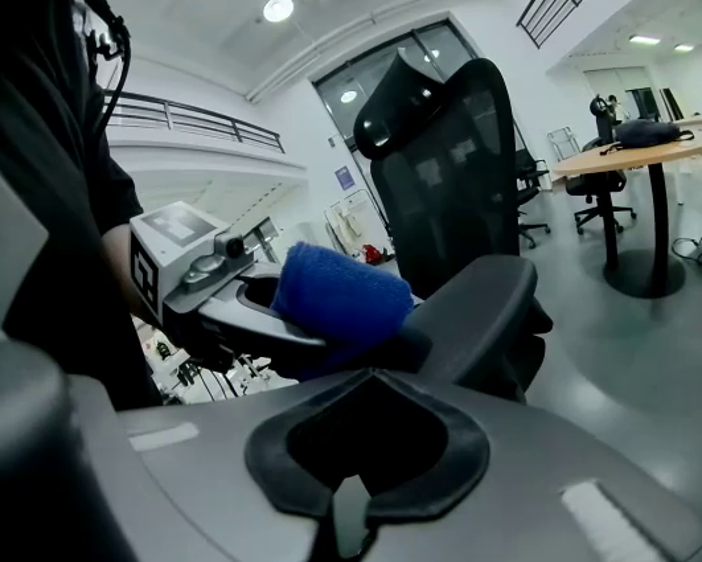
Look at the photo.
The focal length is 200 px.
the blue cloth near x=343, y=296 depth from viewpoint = 0.12 m
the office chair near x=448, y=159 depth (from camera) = 0.35 m
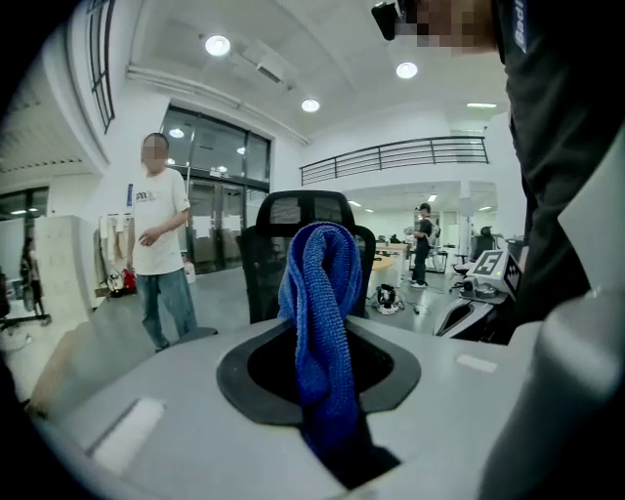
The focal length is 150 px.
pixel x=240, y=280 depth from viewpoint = 2.92 m
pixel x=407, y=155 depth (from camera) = 3.19 m
